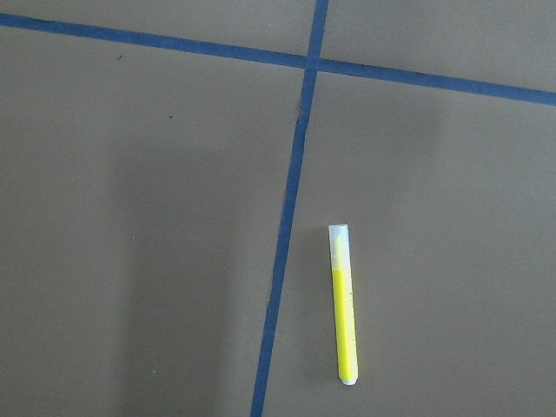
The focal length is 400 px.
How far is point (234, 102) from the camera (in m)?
0.334
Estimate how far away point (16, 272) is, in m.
0.347
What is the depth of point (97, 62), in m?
0.336
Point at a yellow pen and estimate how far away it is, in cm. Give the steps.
Position in the image: (339, 236)
Opposite edges: (338, 225), (349, 384)
Apparent span = √((349 - 338)² + (384 - 225)²) = 159 px
Actual span ≈ 13.2 cm
Distance from the camera = focal length × actual span / apparent span = 400 × 13.2 / 159 = 33.2 cm
